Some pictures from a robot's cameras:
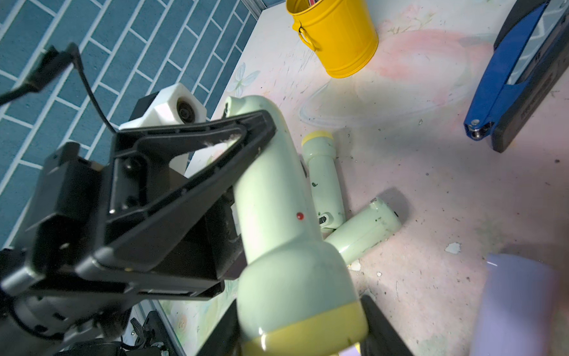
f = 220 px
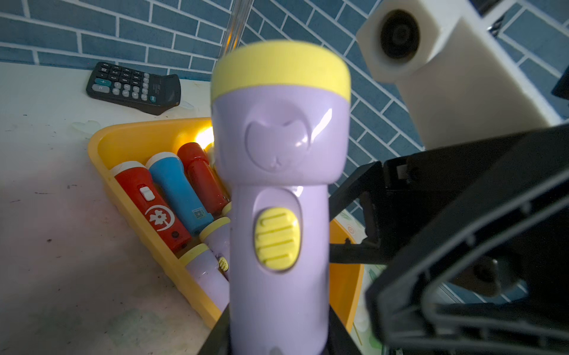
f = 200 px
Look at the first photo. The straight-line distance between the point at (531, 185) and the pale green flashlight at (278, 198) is 23.5 cm.
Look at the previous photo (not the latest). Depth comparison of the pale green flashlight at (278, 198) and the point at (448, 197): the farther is the point at (448, 197).
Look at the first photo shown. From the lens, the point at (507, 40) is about 19.9 cm away.
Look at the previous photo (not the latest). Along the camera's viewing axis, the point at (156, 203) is 8.2 cm out.
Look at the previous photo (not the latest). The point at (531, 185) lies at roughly 17.6 cm from the camera.
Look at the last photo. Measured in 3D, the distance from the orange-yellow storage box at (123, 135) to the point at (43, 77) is 22.8 cm.
